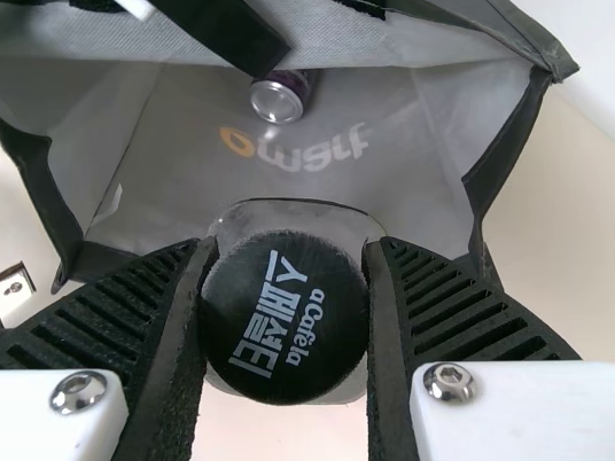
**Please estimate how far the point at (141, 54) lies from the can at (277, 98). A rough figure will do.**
22 centimeters

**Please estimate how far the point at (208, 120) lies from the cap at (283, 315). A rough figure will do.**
34 centimeters

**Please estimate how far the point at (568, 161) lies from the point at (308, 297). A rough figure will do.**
45 centimeters

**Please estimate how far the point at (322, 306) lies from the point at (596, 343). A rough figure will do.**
39 centimeters

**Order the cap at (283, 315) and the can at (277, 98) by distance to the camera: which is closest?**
the cap

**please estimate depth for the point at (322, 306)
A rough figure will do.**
10 centimeters

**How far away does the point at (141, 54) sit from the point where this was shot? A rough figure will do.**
21 centimeters

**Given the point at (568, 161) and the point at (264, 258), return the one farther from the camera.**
the point at (568, 161)

